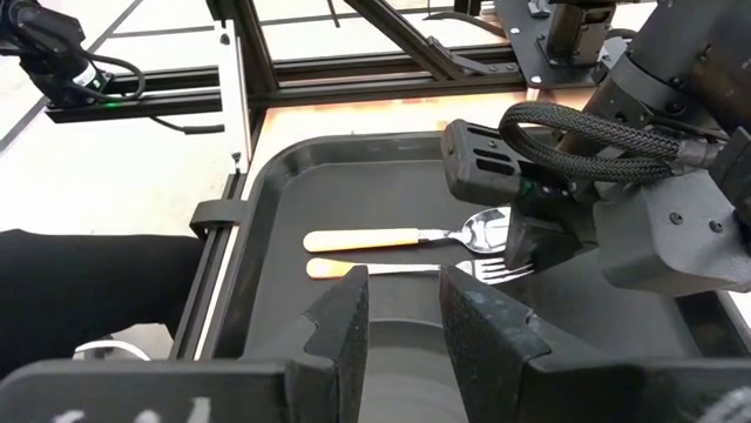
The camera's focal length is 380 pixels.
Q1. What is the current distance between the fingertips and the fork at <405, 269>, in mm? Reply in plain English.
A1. It measures 195 millimetres.

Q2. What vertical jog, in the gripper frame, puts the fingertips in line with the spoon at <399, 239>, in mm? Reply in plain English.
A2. Go 75 millimetres down.

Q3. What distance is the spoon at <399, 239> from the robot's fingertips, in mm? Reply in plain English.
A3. Around 206 millimetres, I'd say.

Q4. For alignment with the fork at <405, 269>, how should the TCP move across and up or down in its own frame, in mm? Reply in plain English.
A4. Shift 15 millimetres right and 92 millimetres down.

